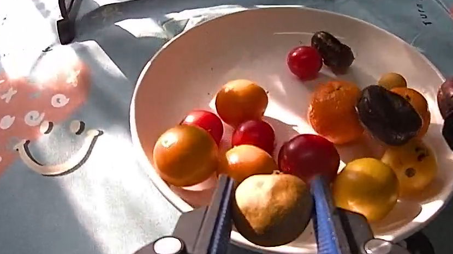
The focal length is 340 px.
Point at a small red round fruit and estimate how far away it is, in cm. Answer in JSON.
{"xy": [303, 61], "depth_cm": 28.9}
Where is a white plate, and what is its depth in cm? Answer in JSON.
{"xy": [242, 43], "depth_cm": 32.2}
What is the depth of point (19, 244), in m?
0.164
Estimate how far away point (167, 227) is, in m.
0.193
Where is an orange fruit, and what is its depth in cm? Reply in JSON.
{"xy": [239, 100], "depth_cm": 23.4}
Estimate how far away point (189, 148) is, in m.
0.181
